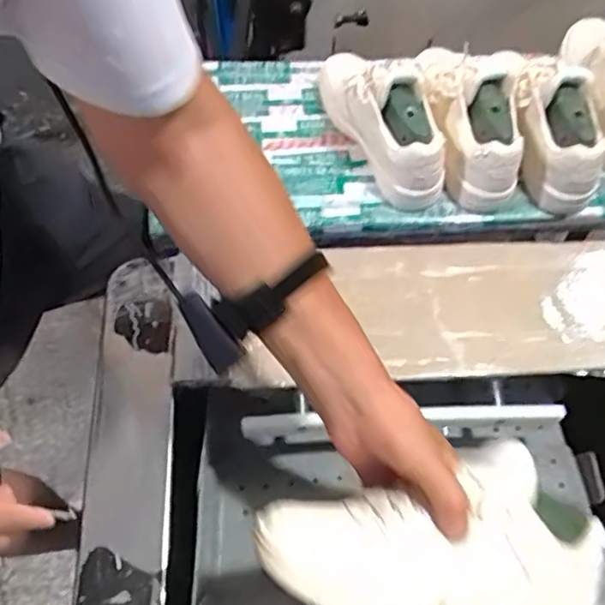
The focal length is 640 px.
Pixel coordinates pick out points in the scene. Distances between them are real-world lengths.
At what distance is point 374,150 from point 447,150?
0.094m

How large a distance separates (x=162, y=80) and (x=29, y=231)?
0.361 meters

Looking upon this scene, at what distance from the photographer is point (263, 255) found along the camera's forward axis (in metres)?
0.467

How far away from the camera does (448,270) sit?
70.7 cm

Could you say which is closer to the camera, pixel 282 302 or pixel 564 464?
pixel 282 302

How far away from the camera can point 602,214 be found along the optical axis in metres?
0.843

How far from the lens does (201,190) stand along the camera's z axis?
44.8 centimetres

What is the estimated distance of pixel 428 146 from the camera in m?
0.782

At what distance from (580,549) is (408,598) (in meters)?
0.157

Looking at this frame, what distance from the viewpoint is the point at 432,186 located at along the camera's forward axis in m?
0.815

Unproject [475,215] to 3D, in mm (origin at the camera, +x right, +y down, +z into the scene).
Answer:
(225, -113, 837)

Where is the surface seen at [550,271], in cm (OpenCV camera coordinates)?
(27.9, -3.5, 72.4)

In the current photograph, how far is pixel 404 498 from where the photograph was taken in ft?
1.586

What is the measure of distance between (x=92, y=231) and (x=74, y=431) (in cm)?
78.4

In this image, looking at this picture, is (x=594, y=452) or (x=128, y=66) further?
(x=594, y=452)

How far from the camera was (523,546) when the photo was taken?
476 millimetres

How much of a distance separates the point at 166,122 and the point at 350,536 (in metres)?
0.317

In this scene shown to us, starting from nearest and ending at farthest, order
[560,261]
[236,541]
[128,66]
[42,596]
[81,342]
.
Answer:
[128,66] → [236,541] → [560,261] → [42,596] → [81,342]

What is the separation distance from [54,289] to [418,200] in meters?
0.442

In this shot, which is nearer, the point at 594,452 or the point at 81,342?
the point at 594,452

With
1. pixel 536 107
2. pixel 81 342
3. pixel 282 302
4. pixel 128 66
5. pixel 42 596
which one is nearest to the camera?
pixel 128 66

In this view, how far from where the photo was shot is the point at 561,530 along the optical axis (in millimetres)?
493

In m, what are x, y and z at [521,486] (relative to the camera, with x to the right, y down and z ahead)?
(0.167, 0.140, 0.491)
